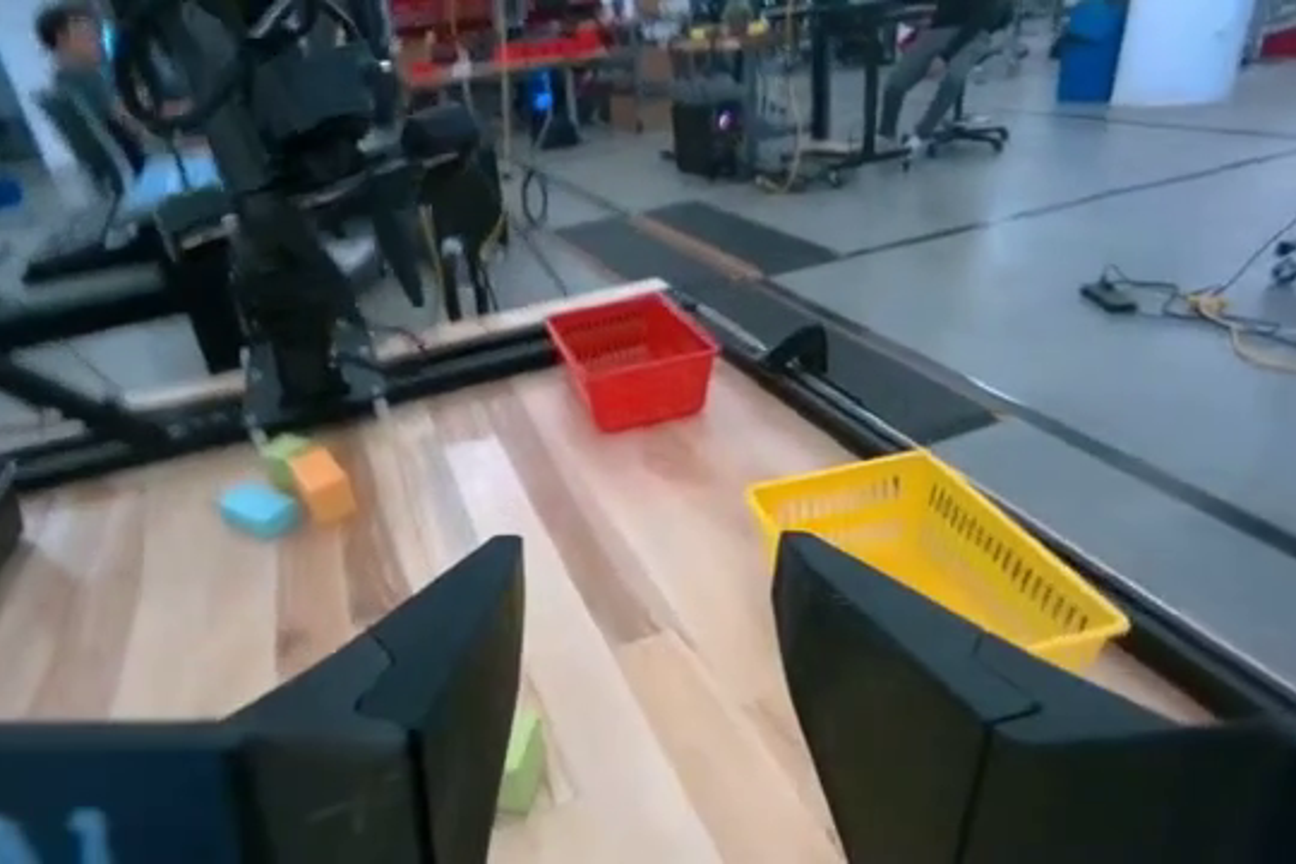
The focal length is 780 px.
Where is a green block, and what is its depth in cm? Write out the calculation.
Pixel: (522, 795)
Opposite edges: (517, 811), (533, 712)
Apparent size = √((533 - 517)² + (811 - 712)²) = 100 px
Actual size ≈ 4.1 cm
Distance = focal length × actual size / apparent size = 780 × 4.1 / 100 = 32.0 cm
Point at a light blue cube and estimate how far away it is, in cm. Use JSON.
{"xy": [260, 507], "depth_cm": 56.1}
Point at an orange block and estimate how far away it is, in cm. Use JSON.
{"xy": [322, 488], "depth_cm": 55.5}
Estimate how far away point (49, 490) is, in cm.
65.1
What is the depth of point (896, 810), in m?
0.07
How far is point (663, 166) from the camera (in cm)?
530.3
